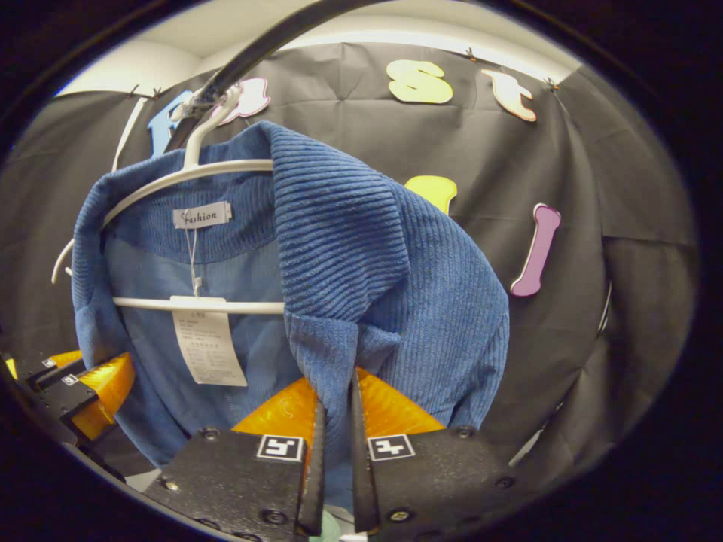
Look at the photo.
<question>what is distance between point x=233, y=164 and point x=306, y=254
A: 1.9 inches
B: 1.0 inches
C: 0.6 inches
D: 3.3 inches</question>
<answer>D</answer>
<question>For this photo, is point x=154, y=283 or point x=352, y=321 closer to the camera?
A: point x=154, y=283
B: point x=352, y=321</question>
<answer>B</answer>
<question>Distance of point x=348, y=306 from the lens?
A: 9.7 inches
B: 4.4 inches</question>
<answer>B</answer>
